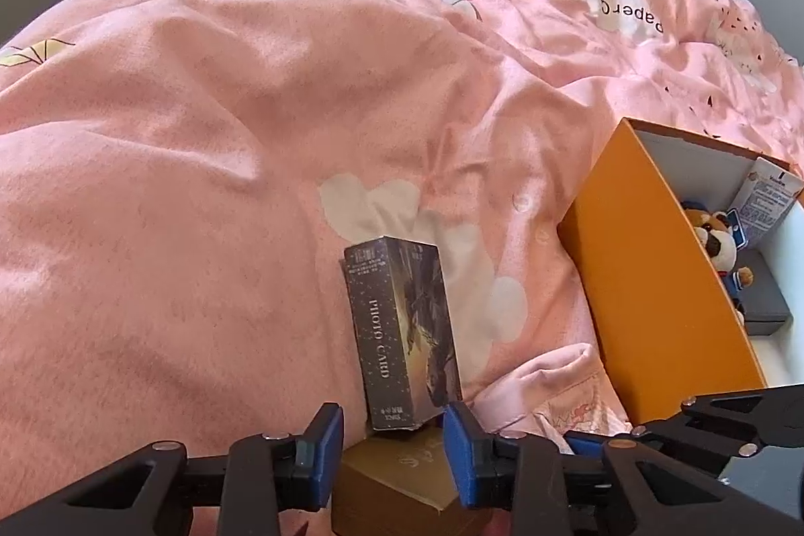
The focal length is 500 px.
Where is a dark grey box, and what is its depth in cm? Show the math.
Position in the image: (395, 287)
Edges: (387, 237), (419, 426)
Apparent size = sqrt((419 - 387)^2 + (426 - 237)^2) = 192 px
Real size: about 8.8 cm
Depth = focal length * real size / apparent size = 500 * 8.8 / 192 = 22.9 cm
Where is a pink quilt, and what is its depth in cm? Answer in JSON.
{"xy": [97, 263], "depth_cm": 13.5}
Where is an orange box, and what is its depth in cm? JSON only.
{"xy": [672, 336], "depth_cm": 24.9}
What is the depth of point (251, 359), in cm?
17.3
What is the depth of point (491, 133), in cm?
32.6
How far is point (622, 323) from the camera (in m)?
0.296
